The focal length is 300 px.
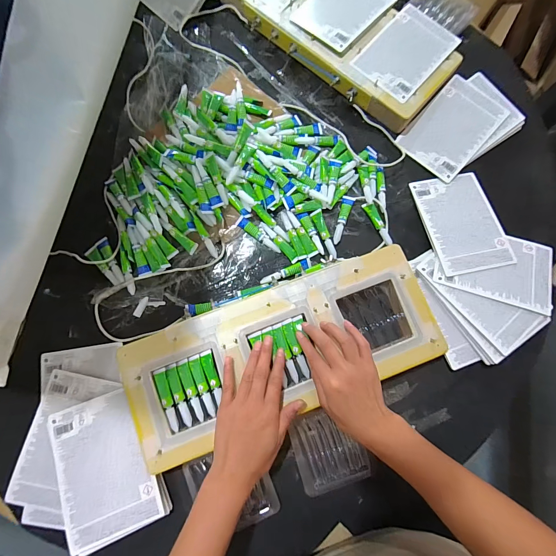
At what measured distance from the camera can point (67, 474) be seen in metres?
0.388

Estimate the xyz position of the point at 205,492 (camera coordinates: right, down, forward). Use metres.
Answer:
(-0.080, 0.237, 0.332)

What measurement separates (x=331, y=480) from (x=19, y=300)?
44.0 centimetres

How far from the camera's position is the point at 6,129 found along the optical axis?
316mm

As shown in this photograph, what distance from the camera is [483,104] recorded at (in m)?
0.511

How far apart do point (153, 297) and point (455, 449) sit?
48.9 cm

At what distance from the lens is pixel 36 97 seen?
0.325m

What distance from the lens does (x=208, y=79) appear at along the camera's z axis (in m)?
0.533

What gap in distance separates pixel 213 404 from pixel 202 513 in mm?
114

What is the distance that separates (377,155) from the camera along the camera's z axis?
20.01 inches

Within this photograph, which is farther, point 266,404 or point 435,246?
point 435,246

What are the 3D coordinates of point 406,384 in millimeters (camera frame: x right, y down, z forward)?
(188, 155, 439)

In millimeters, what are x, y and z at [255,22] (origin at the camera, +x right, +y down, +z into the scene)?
(-40, -456, 535)

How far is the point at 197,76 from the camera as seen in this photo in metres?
0.533

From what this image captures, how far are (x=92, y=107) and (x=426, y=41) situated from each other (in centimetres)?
53.9

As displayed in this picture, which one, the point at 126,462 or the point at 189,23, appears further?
the point at 189,23

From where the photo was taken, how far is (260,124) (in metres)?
0.492

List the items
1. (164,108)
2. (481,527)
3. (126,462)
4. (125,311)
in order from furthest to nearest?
1. (164,108)
2. (125,311)
3. (126,462)
4. (481,527)

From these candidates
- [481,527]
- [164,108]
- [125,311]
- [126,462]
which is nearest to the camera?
[481,527]

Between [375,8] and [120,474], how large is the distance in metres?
0.815

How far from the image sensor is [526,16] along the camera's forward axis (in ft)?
3.569

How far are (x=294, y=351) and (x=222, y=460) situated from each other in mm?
154

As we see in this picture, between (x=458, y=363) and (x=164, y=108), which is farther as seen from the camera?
(x=164, y=108)
